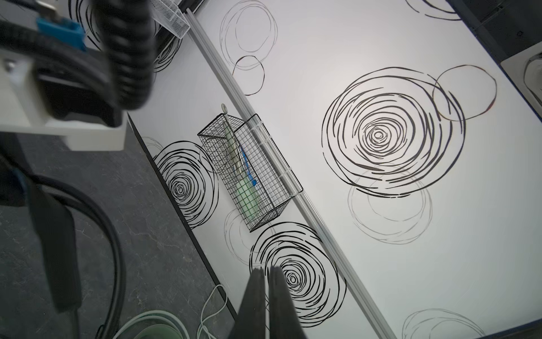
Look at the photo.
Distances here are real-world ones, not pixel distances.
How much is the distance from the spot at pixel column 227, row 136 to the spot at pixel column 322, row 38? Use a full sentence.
Between the spot at pixel column 227, row 136 and the spot at pixel column 322, row 38, the distance is 38.2 cm.

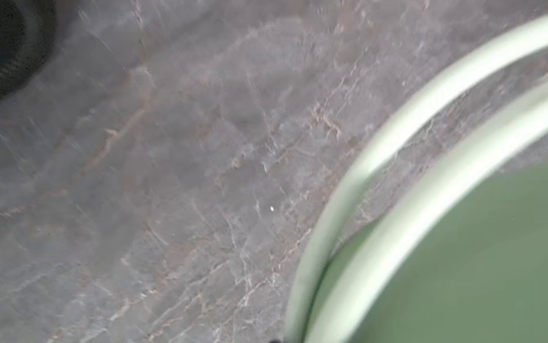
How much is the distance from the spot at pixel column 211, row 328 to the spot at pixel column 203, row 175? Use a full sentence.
Between the spot at pixel column 211, row 328 and the spot at pixel column 203, row 175, the distance is 8.0 cm.

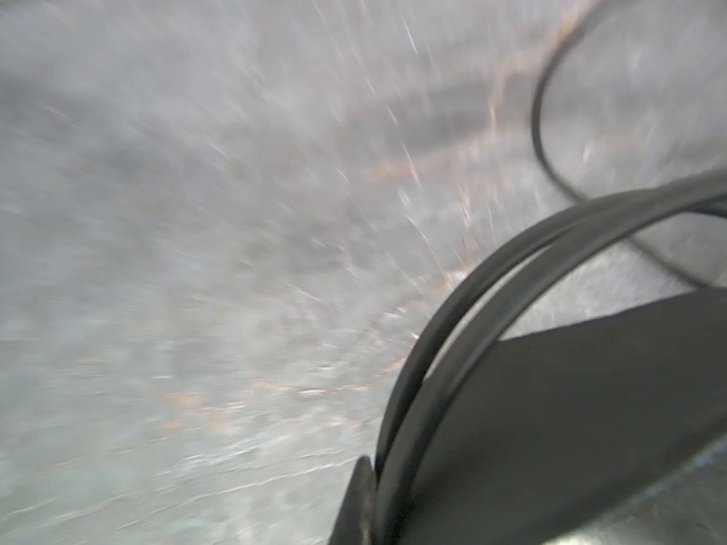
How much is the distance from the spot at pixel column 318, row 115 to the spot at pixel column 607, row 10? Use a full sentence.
Between the spot at pixel column 318, row 115 and the spot at pixel column 607, row 10, the distance is 17.4 cm.

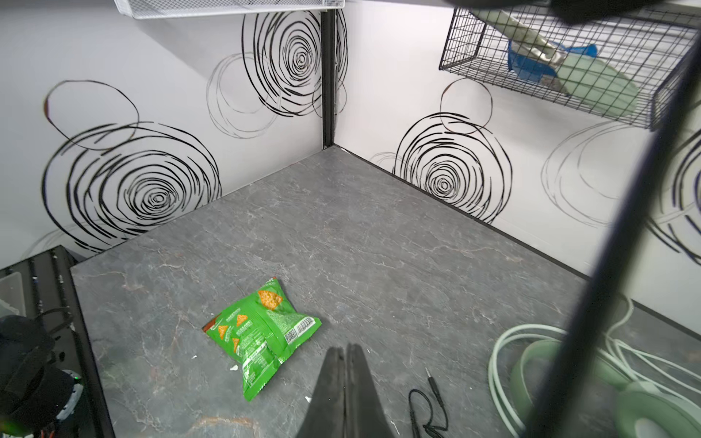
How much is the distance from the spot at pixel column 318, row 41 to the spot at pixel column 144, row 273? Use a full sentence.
Between the spot at pixel column 318, row 41 and the spot at pixel column 144, row 273, the distance is 69.2 cm.

